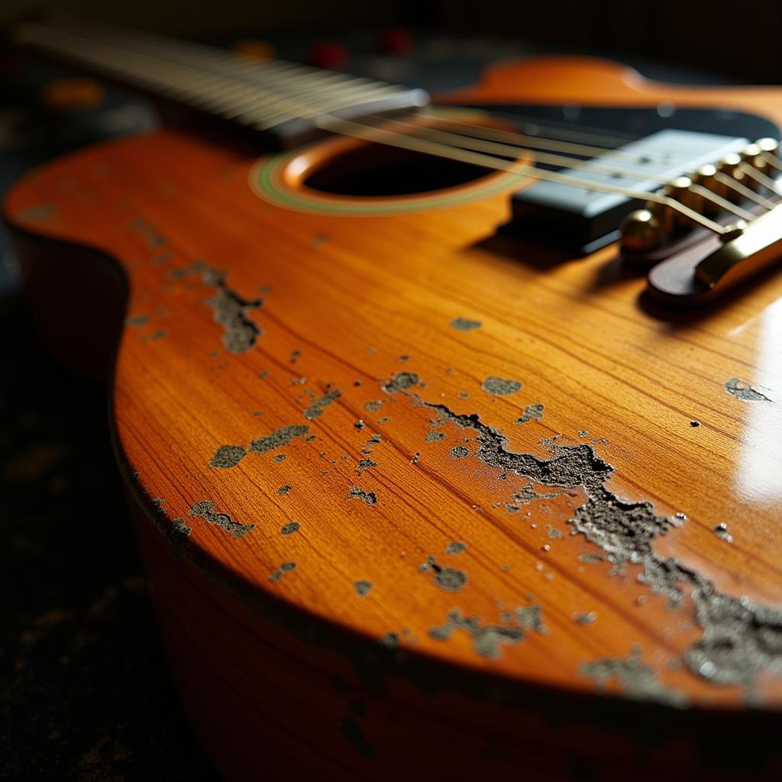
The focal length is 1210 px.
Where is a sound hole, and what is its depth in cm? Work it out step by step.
Position in the image: (389, 172)
Edge pixels: (305, 176), (493, 172)
Size in the image = sqrt((493 - 305)^2 + (176 - 172)^2) = 188 px
Actual size: about 10.6 cm
Distance = focal length * actual size / size in the image = 1210 * 10.6 / 188 = 68.2 cm
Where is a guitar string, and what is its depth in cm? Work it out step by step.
Position in the image: (450, 153)
Edge pixels: (88, 40), (722, 227)
Size in the image = sqrt((722 - 88)^2 + (227 - 40)^2) = 661 px
Actual size: about 33.7 cm
Distance = focal length * actual size / size in the image = 1210 * 33.7 / 661 = 61.7 cm
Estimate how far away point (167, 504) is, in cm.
42.3
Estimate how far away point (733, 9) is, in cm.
91.9
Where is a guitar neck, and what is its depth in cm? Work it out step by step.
Position in the image: (221, 82)
Edge pixels: (11, 34), (424, 103)
Size in the image = sqrt((424 - 11)^2 + (103 - 34)^2) = 419 px
Actual size: about 26.6 cm
Distance = focal length * actual size / size in the image = 1210 * 26.6 / 419 = 76.8 cm
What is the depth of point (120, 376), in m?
0.48
